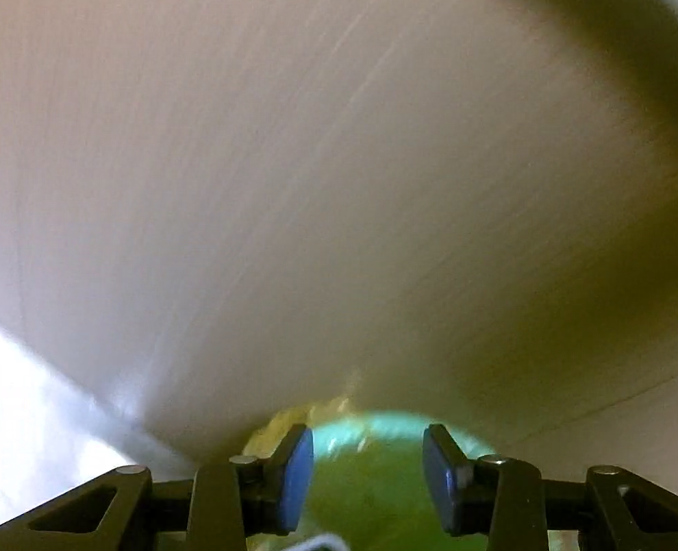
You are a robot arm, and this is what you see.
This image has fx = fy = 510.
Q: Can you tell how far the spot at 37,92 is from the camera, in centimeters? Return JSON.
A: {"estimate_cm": 20.8}
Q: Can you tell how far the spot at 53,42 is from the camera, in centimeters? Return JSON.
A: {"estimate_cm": 19.0}
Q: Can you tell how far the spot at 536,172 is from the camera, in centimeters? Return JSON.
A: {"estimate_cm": 20.0}
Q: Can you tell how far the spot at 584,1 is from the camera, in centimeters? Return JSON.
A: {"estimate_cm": 14.8}
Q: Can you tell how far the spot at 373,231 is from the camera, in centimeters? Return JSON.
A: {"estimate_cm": 23.0}
